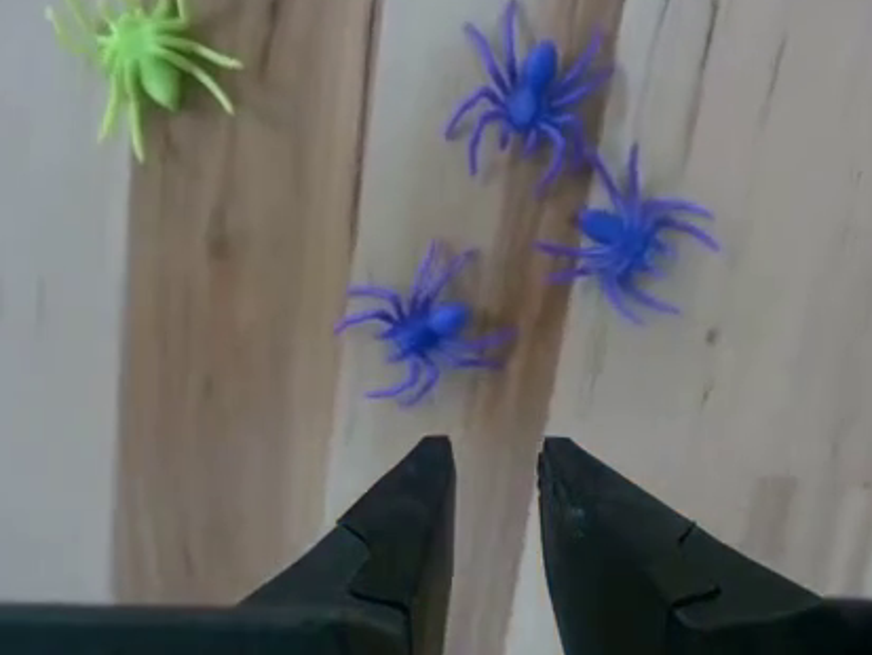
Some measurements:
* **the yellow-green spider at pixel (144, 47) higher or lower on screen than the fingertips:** higher
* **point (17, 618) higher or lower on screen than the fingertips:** lower
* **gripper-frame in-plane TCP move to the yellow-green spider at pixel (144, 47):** left 6.4 centimeters, up 6.6 centimeters
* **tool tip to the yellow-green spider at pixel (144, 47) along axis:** 3.8 centimeters
